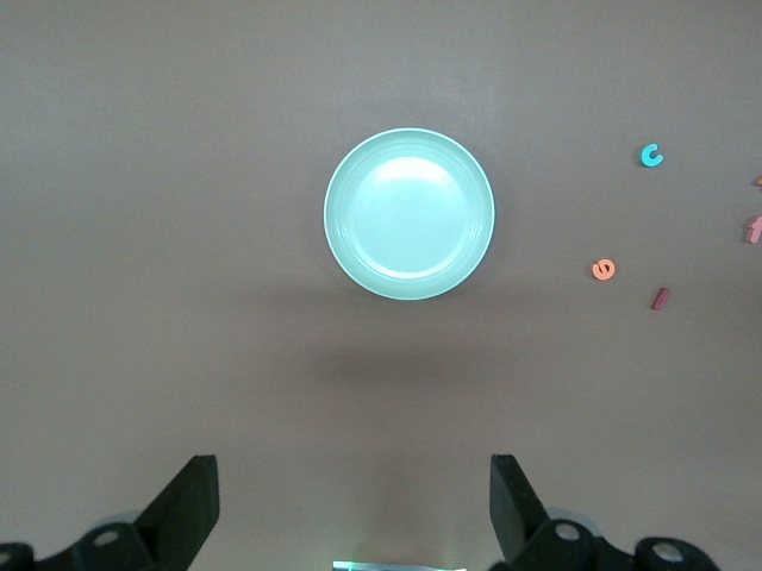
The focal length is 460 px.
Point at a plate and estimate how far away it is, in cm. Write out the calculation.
Pixel: (408, 214)
Edge pixels: (408, 129), (408, 299)
Size in the image = 299 - 129 = 170 px
Real size ≈ 19.6 cm
Depth = focal length · real size / size in the image = 460 · 19.6 / 170 = 53.0 cm
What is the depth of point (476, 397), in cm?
60.2
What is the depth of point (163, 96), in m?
0.540
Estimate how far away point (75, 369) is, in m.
0.617
